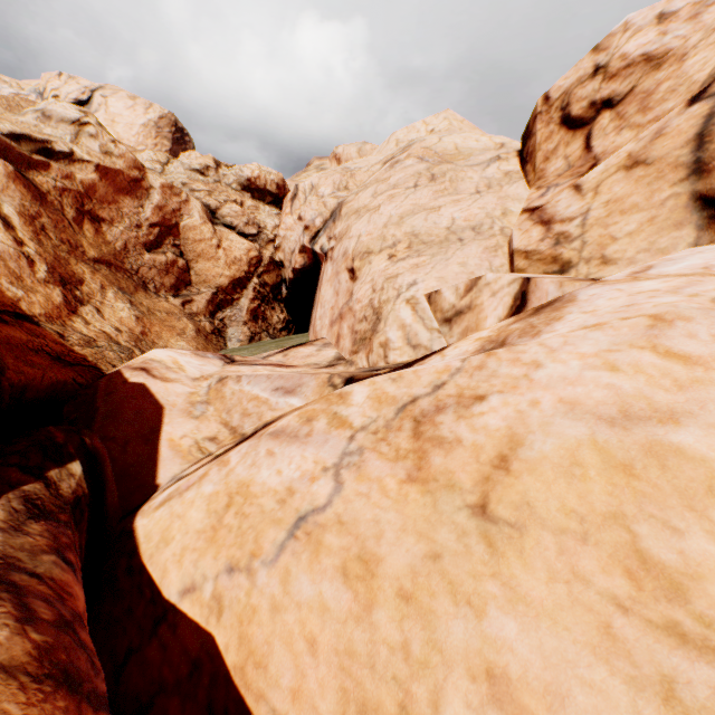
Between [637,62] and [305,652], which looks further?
[637,62]

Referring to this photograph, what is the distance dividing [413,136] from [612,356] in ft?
76.9

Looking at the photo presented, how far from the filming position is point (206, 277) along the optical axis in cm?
1806

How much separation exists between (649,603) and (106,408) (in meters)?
9.74

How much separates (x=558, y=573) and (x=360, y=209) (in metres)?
13.5

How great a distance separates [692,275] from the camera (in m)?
4.63

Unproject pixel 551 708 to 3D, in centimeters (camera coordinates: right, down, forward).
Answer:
(129, 234, 238)

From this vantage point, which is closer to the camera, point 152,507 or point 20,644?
point 20,644

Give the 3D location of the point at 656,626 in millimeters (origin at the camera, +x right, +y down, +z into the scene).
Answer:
(2031, 1826, 2430)

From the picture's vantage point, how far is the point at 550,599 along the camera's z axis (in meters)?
2.70

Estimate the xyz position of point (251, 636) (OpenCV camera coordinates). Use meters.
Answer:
(-1.02, 2.70, 3.46)

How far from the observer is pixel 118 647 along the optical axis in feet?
13.1

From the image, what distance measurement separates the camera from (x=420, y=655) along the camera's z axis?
2.83 meters

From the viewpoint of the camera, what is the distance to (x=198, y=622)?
376 centimetres

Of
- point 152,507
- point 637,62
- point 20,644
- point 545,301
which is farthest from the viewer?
point 637,62

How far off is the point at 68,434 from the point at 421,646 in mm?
4848

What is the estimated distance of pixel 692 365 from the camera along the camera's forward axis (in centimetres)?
336

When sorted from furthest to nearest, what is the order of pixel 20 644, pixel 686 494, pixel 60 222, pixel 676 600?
1. pixel 60 222
2. pixel 686 494
3. pixel 676 600
4. pixel 20 644

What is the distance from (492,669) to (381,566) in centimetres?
108

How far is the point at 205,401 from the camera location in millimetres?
9141

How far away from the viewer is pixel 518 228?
9445mm

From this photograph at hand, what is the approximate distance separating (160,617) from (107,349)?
1070cm

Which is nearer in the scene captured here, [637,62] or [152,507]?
[152,507]
